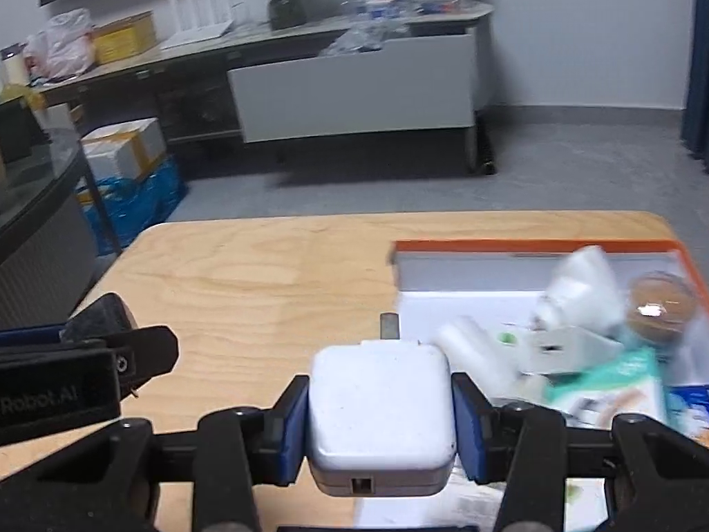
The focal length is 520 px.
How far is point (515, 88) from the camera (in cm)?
161.4
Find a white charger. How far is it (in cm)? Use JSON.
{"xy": [379, 398], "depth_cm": 11.7}
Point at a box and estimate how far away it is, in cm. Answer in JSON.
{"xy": [122, 39], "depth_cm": 142.2}
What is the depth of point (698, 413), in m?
0.24
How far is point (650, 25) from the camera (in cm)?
139.8
